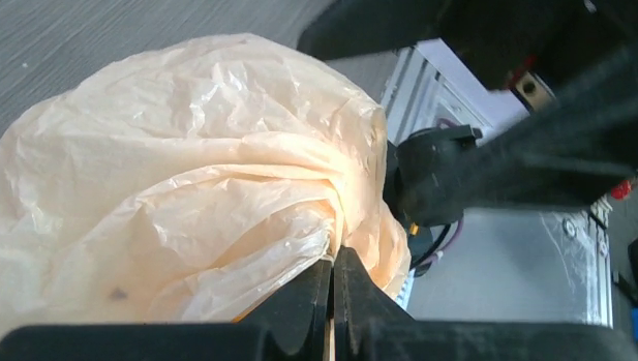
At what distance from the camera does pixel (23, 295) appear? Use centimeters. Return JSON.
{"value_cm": 13.1}

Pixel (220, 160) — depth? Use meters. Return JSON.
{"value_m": 0.132}

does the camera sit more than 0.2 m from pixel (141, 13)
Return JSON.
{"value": true}

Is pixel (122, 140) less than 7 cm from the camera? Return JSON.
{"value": false}

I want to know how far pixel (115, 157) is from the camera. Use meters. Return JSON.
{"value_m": 0.132}

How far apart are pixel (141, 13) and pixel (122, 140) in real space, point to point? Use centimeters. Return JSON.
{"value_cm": 35.6}

